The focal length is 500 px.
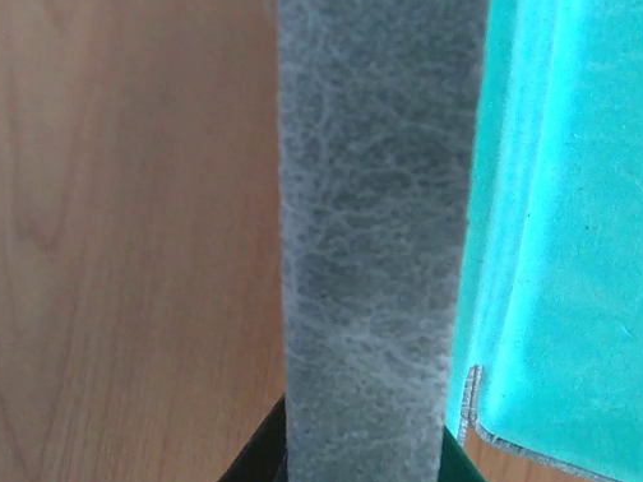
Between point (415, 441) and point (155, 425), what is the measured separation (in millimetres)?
183

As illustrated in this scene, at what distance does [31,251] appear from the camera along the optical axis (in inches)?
8.51

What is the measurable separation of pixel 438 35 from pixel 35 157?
0.21 m

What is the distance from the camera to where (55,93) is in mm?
204

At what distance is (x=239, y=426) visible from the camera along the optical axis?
0.20 m

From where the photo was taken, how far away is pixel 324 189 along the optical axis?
4.5cm

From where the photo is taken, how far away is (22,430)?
228mm

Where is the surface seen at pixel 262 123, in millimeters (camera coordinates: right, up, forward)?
(-21, 42, 181)

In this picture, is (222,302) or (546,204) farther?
(222,302)

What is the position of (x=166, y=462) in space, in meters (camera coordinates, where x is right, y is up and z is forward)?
(-0.064, -0.091, 0.208)

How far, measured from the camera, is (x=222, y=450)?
0.20 m

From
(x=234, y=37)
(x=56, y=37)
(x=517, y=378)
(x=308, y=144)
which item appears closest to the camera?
(x=308, y=144)

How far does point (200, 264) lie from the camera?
0.19 metres

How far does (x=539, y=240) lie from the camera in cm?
13.1

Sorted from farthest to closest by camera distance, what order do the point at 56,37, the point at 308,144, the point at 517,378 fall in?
the point at 56,37 → the point at 517,378 → the point at 308,144

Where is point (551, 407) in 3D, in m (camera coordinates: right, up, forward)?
(0.055, -0.040, 0.117)

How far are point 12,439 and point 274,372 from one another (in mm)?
134

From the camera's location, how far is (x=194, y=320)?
197mm

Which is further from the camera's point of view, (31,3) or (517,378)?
(31,3)

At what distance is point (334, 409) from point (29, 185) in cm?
20.7

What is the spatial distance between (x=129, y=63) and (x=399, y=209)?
0.18 m

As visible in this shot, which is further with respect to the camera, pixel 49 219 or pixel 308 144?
pixel 49 219

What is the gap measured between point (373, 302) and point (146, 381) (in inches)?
7.23
